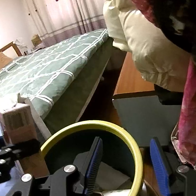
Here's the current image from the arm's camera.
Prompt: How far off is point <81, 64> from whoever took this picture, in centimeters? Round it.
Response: 117 cm

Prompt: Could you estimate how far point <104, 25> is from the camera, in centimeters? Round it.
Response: 263 cm

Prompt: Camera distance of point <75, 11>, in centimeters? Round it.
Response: 261 cm

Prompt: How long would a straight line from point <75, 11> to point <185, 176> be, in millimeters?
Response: 3188 mm

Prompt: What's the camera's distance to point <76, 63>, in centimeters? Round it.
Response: 114 cm

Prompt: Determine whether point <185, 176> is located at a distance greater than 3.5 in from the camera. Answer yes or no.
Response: no

